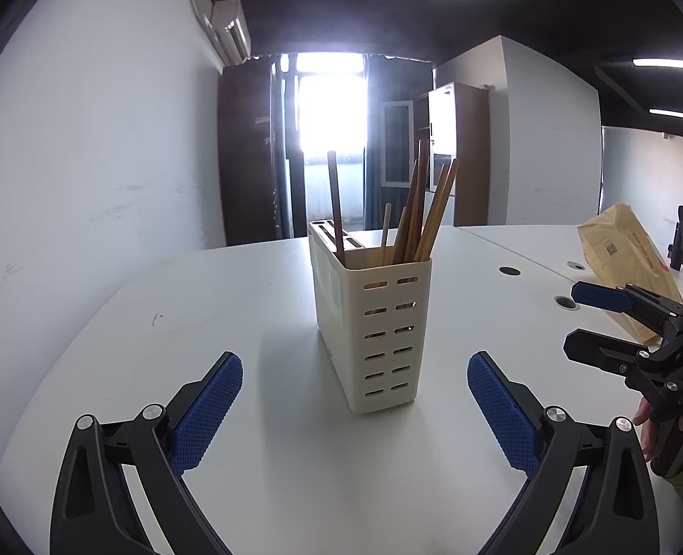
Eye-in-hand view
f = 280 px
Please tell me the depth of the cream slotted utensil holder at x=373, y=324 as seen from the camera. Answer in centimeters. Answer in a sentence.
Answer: The z-distance from the camera to the cream slotted utensil holder at x=373, y=324 is 23.0 cm.
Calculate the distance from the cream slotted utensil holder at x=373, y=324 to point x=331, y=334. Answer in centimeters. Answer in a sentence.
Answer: The real-world distance between the cream slotted utensil holder at x=373, y=324 and point x=331, y=334 is approximately 10.1 cm.
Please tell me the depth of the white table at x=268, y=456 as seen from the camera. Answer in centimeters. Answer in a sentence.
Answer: From the lens, the white table at x=268, y=456 is about 22.7 cm away.
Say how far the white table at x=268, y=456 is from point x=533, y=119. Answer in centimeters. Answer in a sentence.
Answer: As the crow flies, the white table at x=268, y=456 to point x=533, y=119 is 286.3 cm.
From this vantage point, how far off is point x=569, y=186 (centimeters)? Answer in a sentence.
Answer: The camera is separated from point x=569, y=186 by 206.6 cm.
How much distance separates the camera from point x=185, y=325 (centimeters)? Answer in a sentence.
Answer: The z-distance from the camera to point x=185, y=325 is 45.5 cm.
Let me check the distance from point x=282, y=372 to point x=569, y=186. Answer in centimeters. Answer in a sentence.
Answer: Taking depth into account, point x=282, y=372 and point x=569, y=186 are 315.1 cm apart.
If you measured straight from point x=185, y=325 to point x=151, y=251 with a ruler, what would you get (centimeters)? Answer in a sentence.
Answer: A string stretched from point x=185, y=325 to point x=151, y=251 would measure 70.1 cm.
